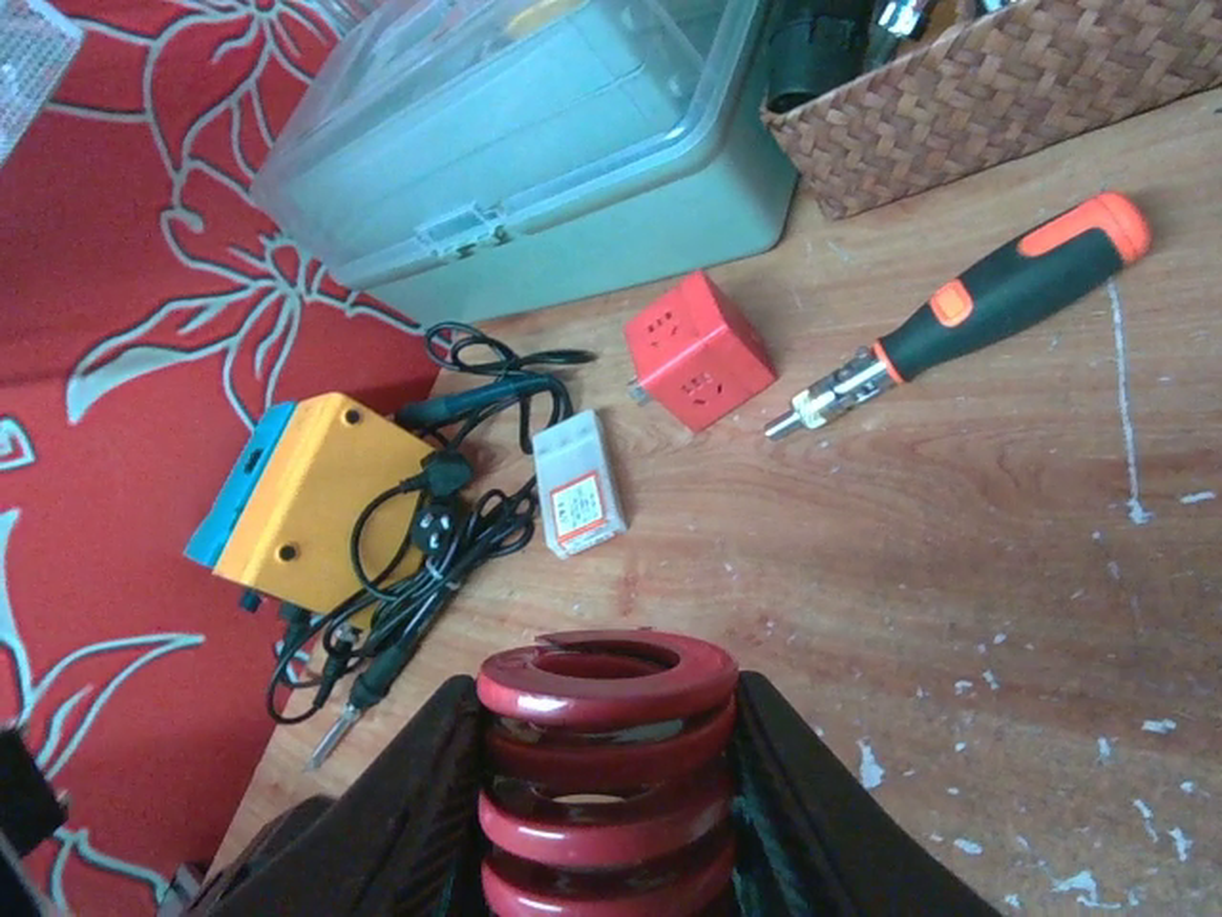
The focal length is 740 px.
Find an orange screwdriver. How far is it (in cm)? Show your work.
Position in the image: (1041, 272)
Opposite edges: (935, 291), (969, 353)
Span in the image = √((969 - 935)² + (353 - 291)²) = 71 px
Real span ≈ 3.3 cm
Depth = focal length · real span / span in the image = 740 · 3.3 / 71 = 34.4 cm
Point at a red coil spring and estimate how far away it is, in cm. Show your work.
Position in the image: (604, 801)
Opposite edges: (493, 773), (728, 773)
Span in the image = 728 - 493 = 235 px
Real span ≈ 2.6 cm
Depth = focal length · real span / span in the image = 740 · 2.6 / 235 = 8.2 cm
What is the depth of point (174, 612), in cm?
59.9
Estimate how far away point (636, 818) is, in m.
0.07
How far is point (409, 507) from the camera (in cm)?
55.9
